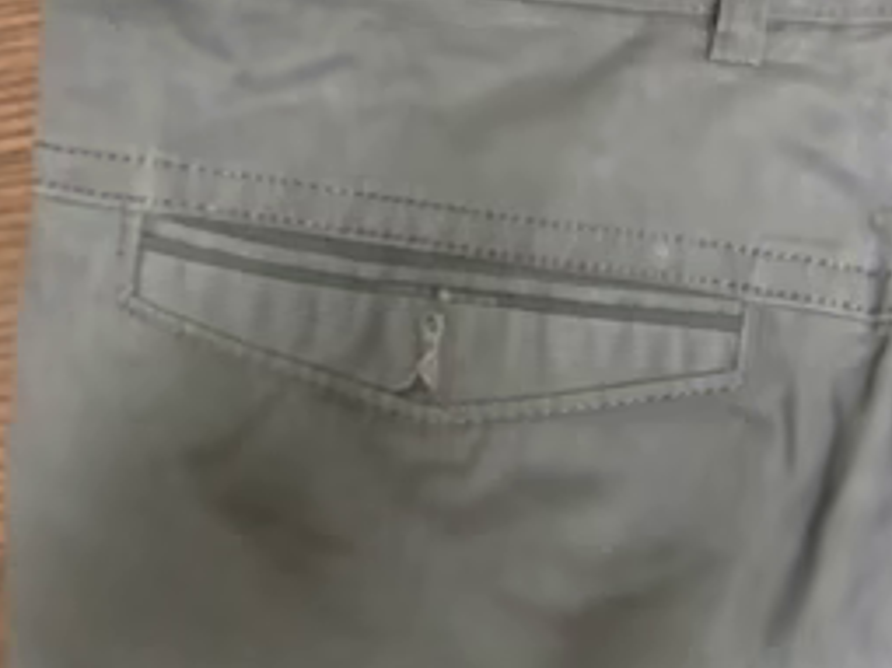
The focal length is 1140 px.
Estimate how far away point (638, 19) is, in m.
0.247
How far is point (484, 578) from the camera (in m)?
0.249
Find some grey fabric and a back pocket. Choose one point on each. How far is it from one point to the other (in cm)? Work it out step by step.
Grey fabric: at (694, 438), depth ≈ 24.5 cm
Back pocket: at (439, 334), depth ≈ 25.0 cm
Gap in the image plane ≈ 6.0 cm
Depth gap = 25.0 − 24.5 = 0.5 cm
Distance = √(gap in the image plane² + depth gap²) = √(6.0² + 0.5²) = 6.0 cm
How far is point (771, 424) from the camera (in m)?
0.245
